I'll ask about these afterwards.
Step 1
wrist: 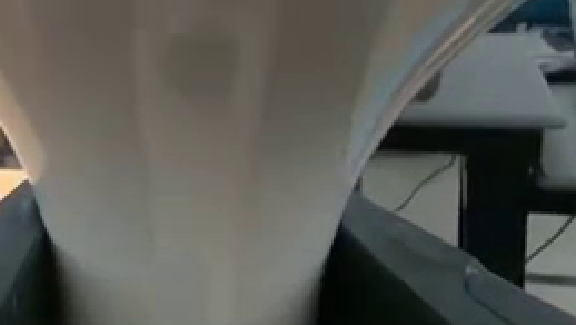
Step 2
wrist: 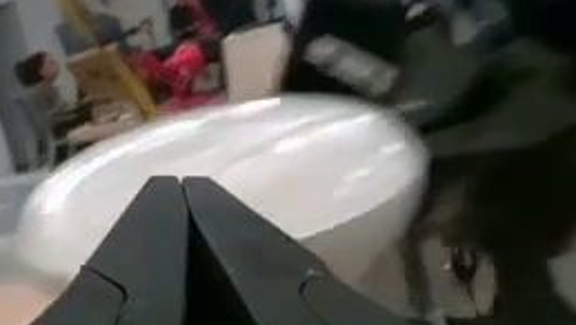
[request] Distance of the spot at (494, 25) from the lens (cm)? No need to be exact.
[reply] 31 centimetres, roughly.
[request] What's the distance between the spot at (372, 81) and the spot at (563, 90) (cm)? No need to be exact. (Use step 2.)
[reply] Around 8 centimetres.
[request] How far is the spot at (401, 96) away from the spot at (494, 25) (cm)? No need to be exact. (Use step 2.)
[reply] ~5 centimetres
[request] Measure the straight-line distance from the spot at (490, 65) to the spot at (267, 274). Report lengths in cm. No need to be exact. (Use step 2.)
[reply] About 25 centimetres apart.
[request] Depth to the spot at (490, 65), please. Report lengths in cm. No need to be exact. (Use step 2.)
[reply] 30 centimetres or so.
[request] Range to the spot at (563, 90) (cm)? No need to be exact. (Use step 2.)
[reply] It's 30 centimetres away.
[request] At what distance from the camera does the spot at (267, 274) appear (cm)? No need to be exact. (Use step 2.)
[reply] Roughly 8 centimetres.
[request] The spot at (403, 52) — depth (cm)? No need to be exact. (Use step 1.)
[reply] About 7 centimetres.
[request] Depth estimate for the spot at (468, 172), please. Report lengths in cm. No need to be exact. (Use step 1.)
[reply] About 99 centimetres.
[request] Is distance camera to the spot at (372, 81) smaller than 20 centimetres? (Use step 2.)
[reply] No.
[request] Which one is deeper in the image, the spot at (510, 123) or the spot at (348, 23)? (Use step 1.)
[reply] The farther one is the spot at (510, 123).
